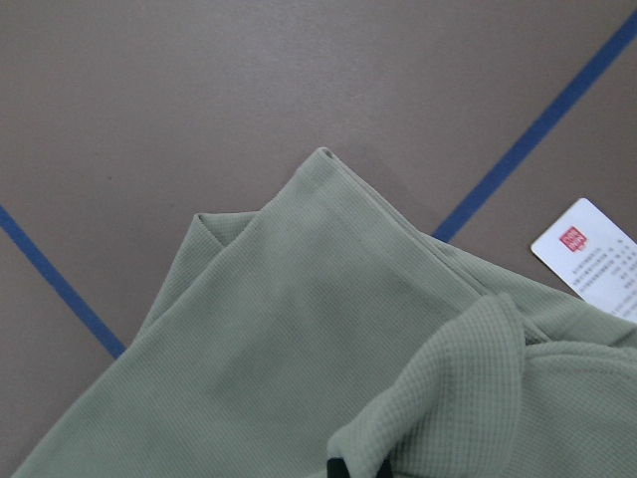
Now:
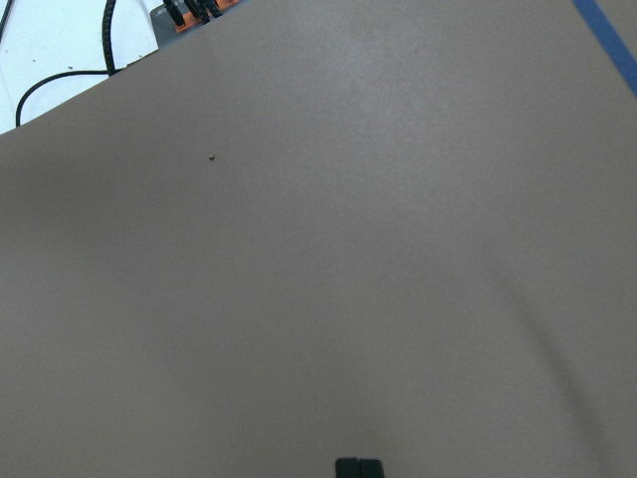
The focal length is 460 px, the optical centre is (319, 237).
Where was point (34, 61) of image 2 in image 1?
out of view
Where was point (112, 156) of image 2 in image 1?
out of view
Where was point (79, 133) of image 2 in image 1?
out of view
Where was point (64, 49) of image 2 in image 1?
out of view
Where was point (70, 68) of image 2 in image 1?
out of view
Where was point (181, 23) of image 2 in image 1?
out of view
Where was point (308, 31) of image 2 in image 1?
out of view
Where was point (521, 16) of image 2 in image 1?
out of view
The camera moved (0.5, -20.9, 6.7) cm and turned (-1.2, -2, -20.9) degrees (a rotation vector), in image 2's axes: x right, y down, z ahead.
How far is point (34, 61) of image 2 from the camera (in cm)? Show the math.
Match in image 1: out of view, so can't triangulate
Depth by eye ~ 42.2 cm
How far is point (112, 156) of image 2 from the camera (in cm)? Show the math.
Match in image 1: out of view, so can't triangulate
Depth by eye ~ 27.0 cm
